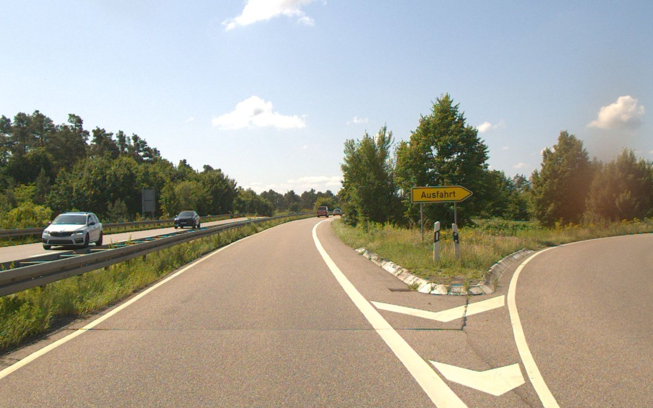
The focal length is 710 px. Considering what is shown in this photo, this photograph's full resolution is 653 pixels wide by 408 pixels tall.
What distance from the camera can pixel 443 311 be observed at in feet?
36.2

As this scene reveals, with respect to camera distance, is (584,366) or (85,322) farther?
(85,322)

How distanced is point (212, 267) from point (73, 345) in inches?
459

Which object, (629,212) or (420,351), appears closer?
(420,351)

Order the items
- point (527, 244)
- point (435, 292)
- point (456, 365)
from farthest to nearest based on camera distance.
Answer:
point (527, 244)
point (435, 292)
point (456, 365)

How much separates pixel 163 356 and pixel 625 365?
16.0 ft

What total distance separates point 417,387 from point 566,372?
170 cm

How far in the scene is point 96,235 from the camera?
102 feet

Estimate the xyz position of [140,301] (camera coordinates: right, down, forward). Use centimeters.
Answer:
(-331, 166, 1253)

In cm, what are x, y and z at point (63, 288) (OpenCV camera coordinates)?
(-433, 132, 1155)

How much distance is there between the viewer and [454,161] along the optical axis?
3370cm

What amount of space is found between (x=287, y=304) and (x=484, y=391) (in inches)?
245

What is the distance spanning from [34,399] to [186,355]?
212 cm

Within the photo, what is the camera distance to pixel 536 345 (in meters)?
8.51

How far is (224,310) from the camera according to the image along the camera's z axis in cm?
1141

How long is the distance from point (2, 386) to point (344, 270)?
12758 millimetres

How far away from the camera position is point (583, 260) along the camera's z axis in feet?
72.7

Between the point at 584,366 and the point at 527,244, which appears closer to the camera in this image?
the point at 584,366

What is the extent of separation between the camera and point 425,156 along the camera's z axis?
3426 centimetres

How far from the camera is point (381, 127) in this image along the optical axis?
4516 centimetres

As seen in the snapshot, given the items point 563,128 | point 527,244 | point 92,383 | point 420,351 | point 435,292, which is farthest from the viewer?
point 563,128

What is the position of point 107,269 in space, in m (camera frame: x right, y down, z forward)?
(-4.67, 1.34, 14.96)

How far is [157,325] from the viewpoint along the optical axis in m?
9.83
